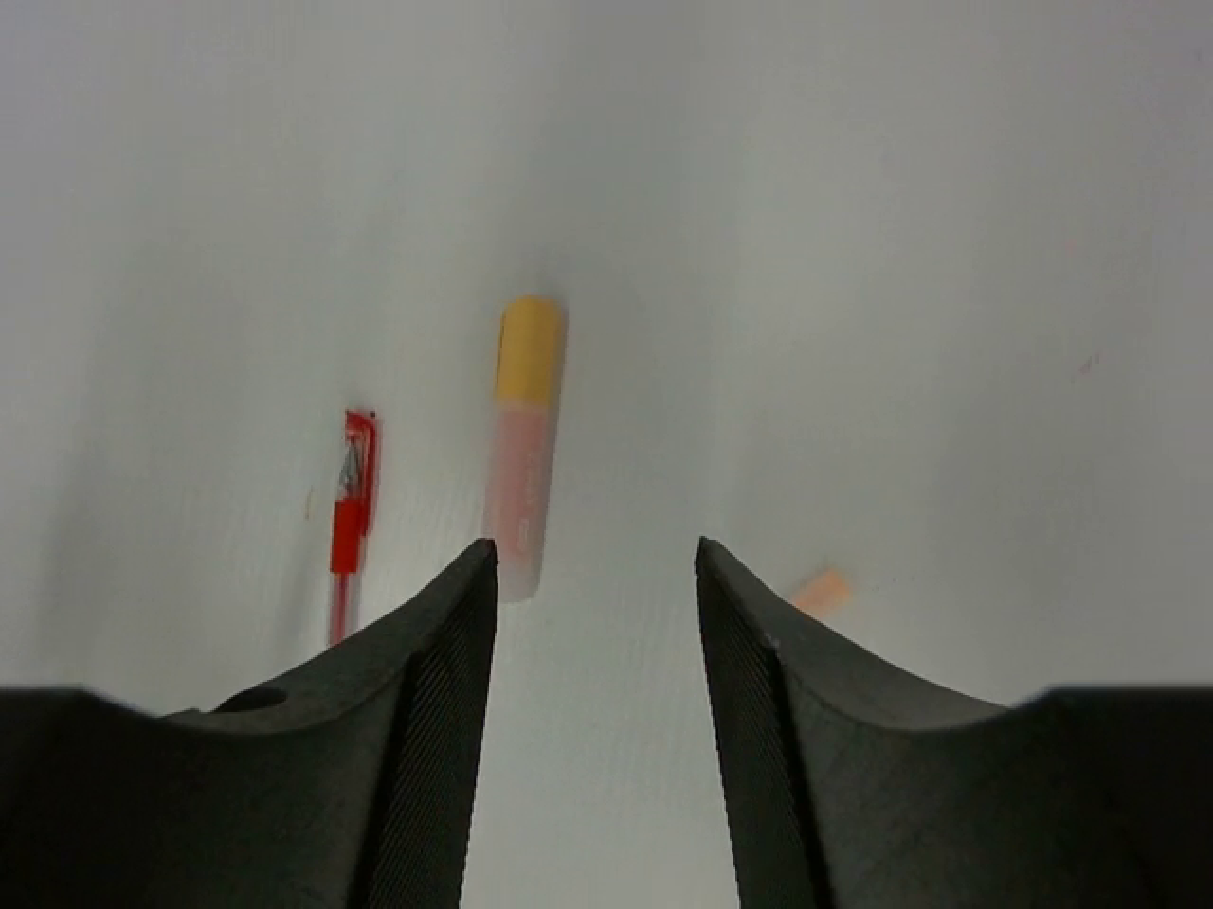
Suppose the small orange scrap at x=819, y=591 gets flicked horizontally so it leaves the picture as soon as possible. Does it go right or left?
Right.
Which way, rightward or leftward in the camera's view, must the small orange scrap at x=819, y=591 be slid to knock into the orange cap at x=529, y=353?
Leftward.
